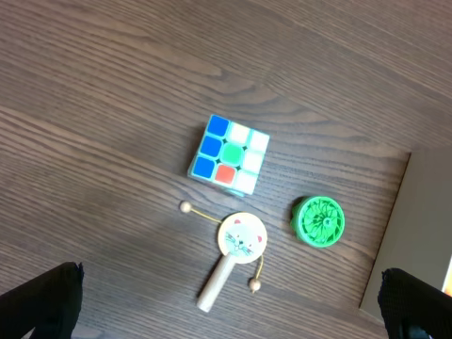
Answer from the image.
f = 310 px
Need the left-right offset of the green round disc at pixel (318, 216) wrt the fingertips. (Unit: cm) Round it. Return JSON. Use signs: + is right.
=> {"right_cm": 9}
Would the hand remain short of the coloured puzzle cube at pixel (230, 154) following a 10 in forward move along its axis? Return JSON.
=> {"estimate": false}
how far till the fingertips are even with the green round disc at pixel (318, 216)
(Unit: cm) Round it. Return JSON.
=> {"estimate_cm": 19}
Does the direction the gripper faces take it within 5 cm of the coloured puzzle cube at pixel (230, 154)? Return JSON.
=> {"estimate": true}
